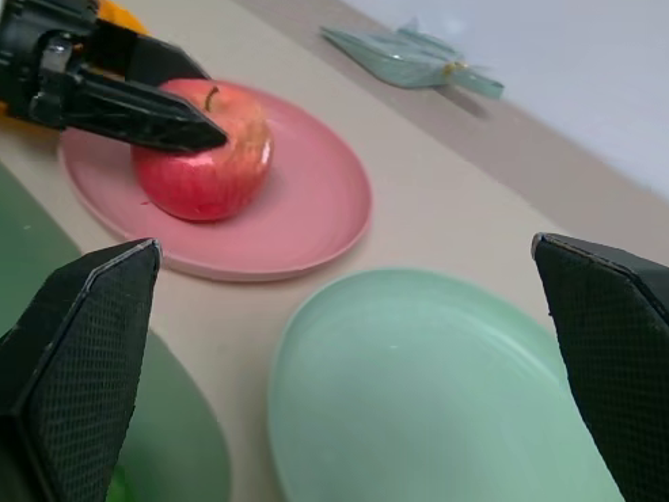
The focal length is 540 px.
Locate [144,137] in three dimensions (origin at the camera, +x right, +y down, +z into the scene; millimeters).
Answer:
(-94, -56, 256)

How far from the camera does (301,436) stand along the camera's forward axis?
0.738 feet

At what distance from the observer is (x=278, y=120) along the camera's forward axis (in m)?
0.398

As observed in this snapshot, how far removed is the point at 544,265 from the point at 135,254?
0.073 metres

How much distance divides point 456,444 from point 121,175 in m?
0.231

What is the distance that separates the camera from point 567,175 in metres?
0.553

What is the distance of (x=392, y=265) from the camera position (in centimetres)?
33.8

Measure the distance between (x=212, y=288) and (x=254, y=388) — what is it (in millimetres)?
60

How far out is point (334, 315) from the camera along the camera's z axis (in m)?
0.281

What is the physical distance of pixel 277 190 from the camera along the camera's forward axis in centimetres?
34.8

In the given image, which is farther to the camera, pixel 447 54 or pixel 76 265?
pixel 447 54

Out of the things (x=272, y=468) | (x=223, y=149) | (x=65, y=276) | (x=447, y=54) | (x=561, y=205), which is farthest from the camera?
(x=447, y=54)

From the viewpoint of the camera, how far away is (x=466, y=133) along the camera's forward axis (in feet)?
1.777

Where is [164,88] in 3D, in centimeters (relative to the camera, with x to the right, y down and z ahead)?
(-9.0, -8.6, 27.4)

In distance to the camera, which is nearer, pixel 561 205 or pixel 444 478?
pixel 444 478

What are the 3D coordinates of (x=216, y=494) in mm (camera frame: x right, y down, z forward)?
(-45, 92, 202)

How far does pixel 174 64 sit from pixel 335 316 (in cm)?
17.6

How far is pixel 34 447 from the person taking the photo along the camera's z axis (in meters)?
0.056

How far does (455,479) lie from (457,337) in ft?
0.277

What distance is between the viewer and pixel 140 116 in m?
0.248

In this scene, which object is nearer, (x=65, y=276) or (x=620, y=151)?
(x=65, y=276)

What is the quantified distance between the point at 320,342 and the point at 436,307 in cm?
8.4

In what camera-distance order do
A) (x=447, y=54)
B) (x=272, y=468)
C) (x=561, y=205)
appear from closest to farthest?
(x=272, y=468), (x=561, y=205), (x=447, y=54)
